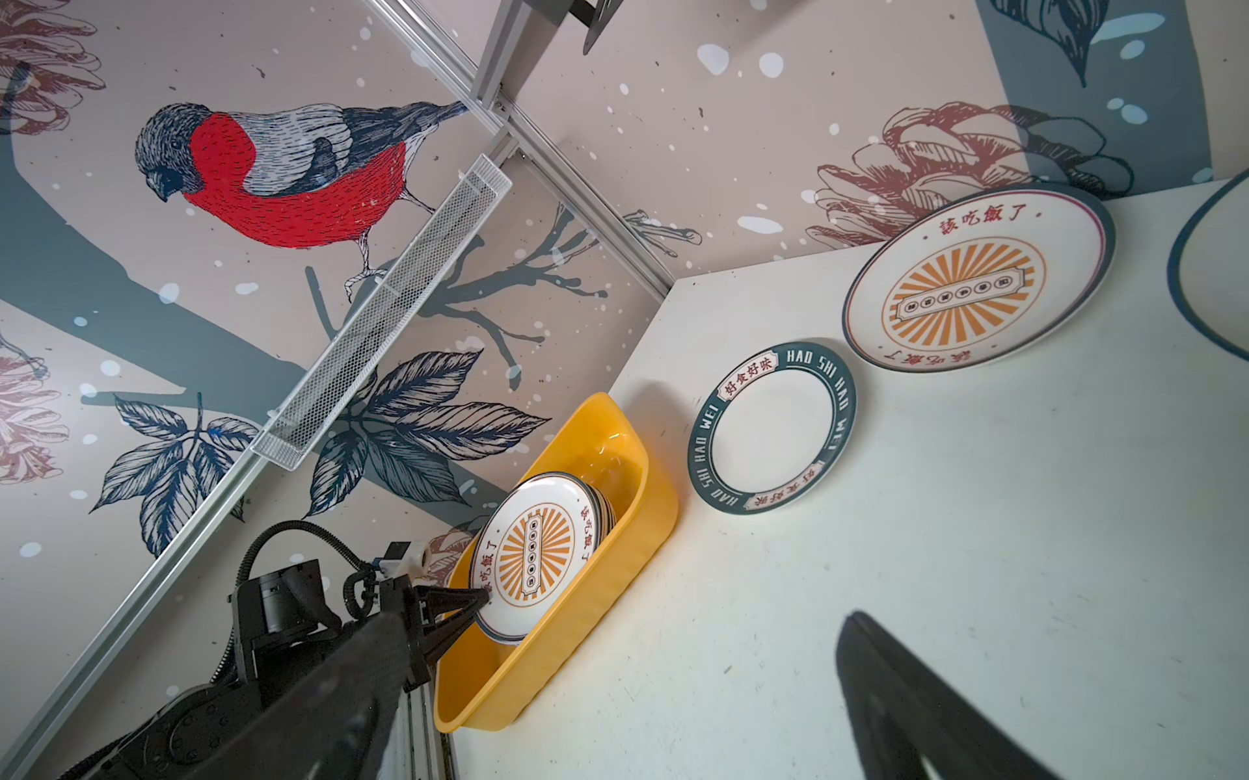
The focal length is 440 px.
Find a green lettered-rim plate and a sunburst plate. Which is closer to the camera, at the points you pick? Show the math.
Green lettered-rim plate: at (769, 429), depth: about 43.2 cm
Sunburst plate: at (973, 283), depth: about 35.5 cm
Depths: 35.5 < 43.2
Closer: sunburst plate
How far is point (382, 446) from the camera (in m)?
0.666
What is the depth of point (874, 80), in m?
0.370
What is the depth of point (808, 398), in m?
0.417
